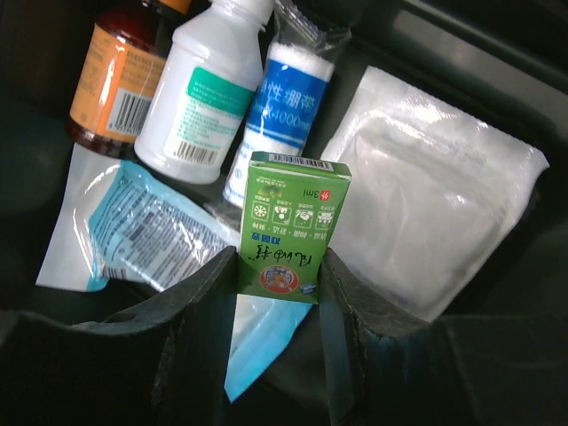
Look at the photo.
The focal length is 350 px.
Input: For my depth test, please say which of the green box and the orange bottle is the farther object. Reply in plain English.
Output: The orange bottle is the farther one.
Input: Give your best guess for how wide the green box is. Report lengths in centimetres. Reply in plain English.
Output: Looks like 3.3cm.
